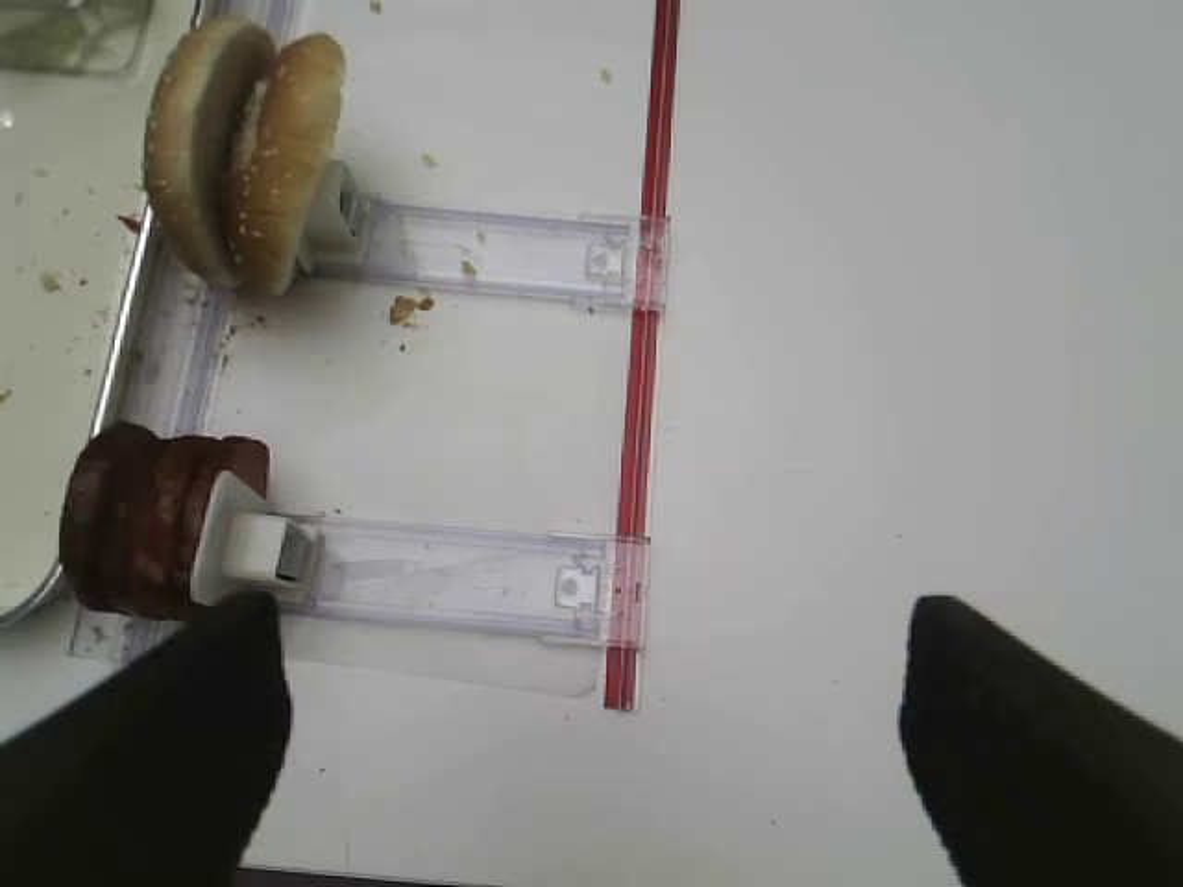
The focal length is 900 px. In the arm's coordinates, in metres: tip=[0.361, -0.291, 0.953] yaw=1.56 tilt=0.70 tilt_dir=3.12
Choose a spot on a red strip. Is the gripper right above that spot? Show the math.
Red strip: pixel (655, 193)
Going straight down, the gripper lands at: (587, 693)
Error right in the image: about 0.027 m
Error up in the image: about 0.194 m
Image right, in the arm's axes = (cos(yaw), sin(yaw)) = (cos(1.56), sin(1.56)) = (0.011, 1.000)
Image up, in the arm's axes = (-sin(yaw), cos(yaw)) = (-1.000, 0.011)
Move = error right * image right + error up * image up = 0.027 * (0.011, 1.000) + 0.194 * (-1.000, 0.011) = (-0.194, 0.029) m
Goal = tip + move = (0.361, -0.291) + (-0.194, 0.029) = (0.167, -0.262) m
Length of the move = sqrt((-0.194)^2 + 0.029^2) = 0.196 m
Lined up (within 0.02 m)? 0.196 >= 0.02, so no
